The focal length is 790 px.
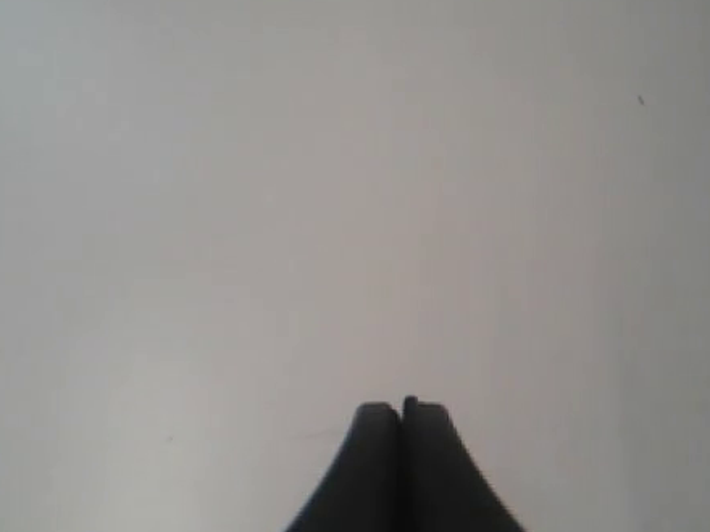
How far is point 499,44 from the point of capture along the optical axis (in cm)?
42.4

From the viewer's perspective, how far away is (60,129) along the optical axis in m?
0.424

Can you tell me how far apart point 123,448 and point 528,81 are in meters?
0.270

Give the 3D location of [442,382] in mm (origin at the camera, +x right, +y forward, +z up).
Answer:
(40, 363, -54)

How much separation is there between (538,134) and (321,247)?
0.414 ft

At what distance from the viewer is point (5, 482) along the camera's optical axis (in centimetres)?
36.0

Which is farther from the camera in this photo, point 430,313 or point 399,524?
point 430,313

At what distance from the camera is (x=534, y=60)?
420mm

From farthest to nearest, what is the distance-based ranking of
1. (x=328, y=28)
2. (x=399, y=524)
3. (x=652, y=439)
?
(x=328, y=28), (x=652, y=439), (x=399, y=524)

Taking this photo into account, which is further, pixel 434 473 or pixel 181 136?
pixel 181 136

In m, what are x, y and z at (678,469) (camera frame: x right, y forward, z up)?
(0.140, 0.343, -0.089)

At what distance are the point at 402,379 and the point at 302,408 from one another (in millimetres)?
47

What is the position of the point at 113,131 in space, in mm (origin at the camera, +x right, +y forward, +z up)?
(-126, 421, 70)

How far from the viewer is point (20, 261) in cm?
39.9

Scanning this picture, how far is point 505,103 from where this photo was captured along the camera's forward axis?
1.353 feet

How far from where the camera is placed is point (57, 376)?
377 millimetres

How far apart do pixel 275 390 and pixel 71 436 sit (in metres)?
0.092

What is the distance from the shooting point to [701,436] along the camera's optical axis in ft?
1.141

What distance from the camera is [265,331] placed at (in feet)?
1.240

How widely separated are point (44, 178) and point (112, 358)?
10.5cm

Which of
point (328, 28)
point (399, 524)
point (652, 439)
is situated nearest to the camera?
point (399, 524)

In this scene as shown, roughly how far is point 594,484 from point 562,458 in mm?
17
